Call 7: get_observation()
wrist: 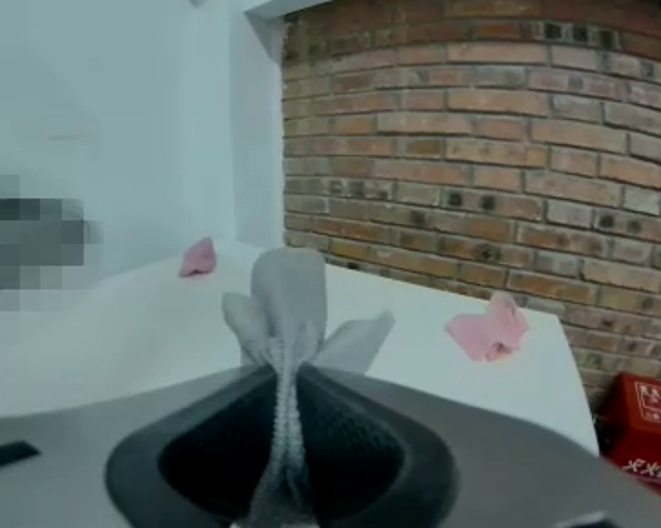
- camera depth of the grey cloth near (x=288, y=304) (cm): 13.0
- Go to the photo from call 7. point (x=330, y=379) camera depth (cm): 9.4
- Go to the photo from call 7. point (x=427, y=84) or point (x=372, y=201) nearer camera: point (x=427, y=84)
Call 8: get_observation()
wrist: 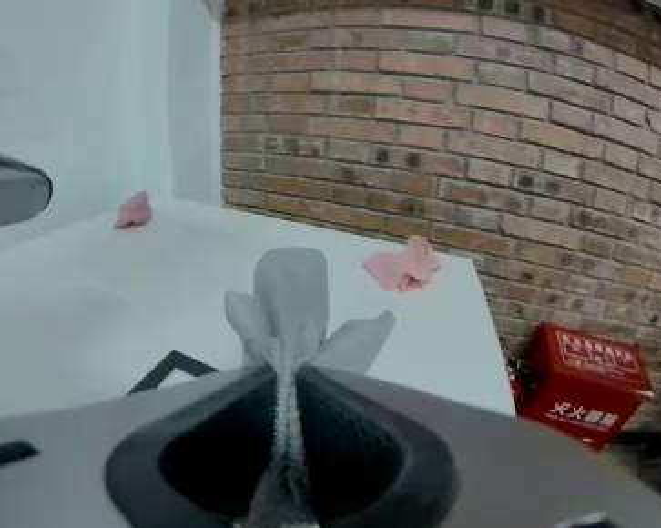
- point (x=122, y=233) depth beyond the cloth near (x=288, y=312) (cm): 31.8
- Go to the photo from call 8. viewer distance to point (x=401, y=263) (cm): 41.8
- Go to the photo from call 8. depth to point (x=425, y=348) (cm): 30.1
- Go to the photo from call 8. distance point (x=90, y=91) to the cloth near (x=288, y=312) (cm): 79.1
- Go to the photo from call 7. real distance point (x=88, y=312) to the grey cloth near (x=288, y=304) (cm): 45.1
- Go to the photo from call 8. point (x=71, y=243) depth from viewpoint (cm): 37.9
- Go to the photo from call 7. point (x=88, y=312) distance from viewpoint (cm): 35.8
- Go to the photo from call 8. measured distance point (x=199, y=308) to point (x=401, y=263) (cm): 29.1
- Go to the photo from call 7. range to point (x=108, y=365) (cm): 26.9
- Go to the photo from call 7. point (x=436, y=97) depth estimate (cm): 58.3
